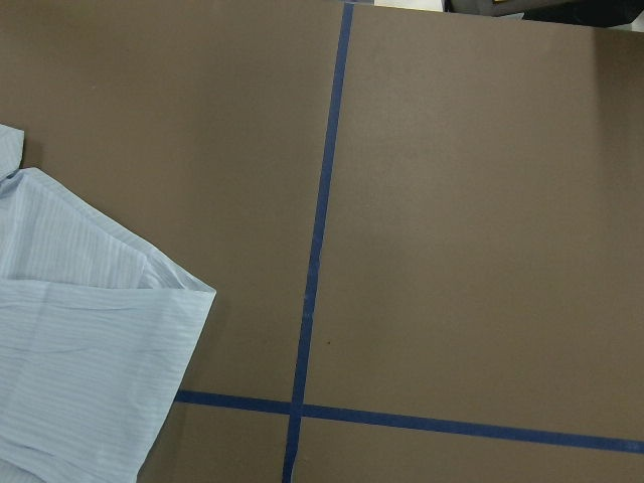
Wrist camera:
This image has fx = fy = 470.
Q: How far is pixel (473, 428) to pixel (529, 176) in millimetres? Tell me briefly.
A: Straight line: 232 mm.
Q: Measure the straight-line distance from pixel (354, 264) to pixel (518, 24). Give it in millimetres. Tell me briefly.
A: Roughly 303 mm in a straight line.
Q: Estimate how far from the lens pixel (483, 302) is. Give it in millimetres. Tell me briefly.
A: Roughly 410 mm from the viewpoint.
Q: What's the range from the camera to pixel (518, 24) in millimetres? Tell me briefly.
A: It's 476 mm away.
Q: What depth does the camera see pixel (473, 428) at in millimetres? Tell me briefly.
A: Roughly 385 mm.
